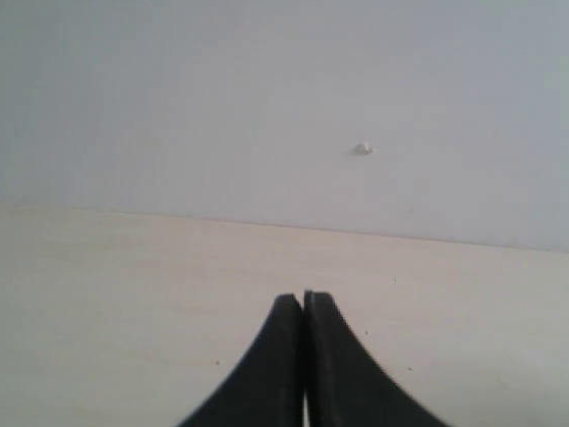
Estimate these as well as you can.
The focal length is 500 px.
Need depth of the spot at pixel column 374, row 46 from the camera.
[A] 592 millimeters [B] 126 millimeters [C] 273 millimeters
Answer: [A] 592 millimeters
The spot at pixel column 203, row 323 — depth?
[A] 490 millimeters [B] 2770 millimeters [C] 1554 millimeters [D] 872 millimeters
Answer: [A] 490 millimeters
Distance, the spot at pixel column 322, row 87 to the spot at pixel column 388, row 275?
[A] 246 millimeters [B] 137 millimeters
Answer: [A] 246 millimeters
need distance the spot at pixel column 374, row 46 to the spot at pixel column 508, row 56
[A] 20 millimeters [B] 82 millimeters [C] 40 millimeters [D] 168 millimeters
Answer: [D] 168 millimeters
How long would a straight line from the spot at pixel column 500, row 39 to the spot at pixel column 203, row 323 be?
[A] 474 millimeters [B] 1958 millimeters [C] 761 millimeters [D] 1220 millimeters
Answer: [A] 474 millimeters
